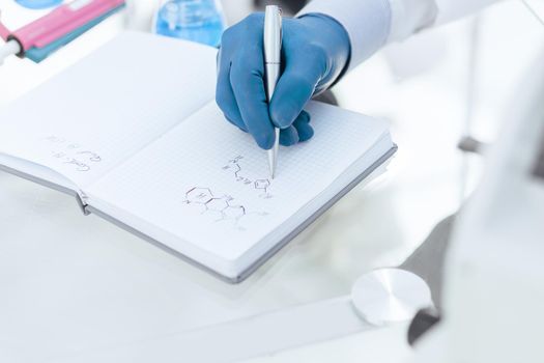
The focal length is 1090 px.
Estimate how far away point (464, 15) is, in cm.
107.0
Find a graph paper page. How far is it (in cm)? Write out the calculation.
Pixel: (233, 177)
Endpoints: (90, 202), (391, 144)
Apparent size = sqrt((391 - 90)^2 + (202 - 144)^2) = 307 px
Real size: about 23.1 cm
Depth = focal length * real size / apparent size = 1090 * 23.1 / 307 = 82.0 cm
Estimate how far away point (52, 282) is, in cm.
82.2
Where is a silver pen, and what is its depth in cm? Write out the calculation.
Pixel: (273, 70)
Endpoints: (273, 5), (273, 177)
Apparent size = 177 - 5 = 172 px
Real size: about 13.3 cm
Depth = focal length * real size / apparent size = 1090 * 13.3 / 172 = 84.3 cm
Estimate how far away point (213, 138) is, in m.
0.873
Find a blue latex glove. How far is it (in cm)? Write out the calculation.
Pixel: (294, 84)
Endpoints: (229, 120), (337, 22)
Apparent size = sqrt((337 - 229)^2 + (120 - 22)^2) = 146 px
Real size: about 11.6 cm
Depth = focal length * real size / apparent size = 1090 * 11.6 / 146 = 86.6 cm
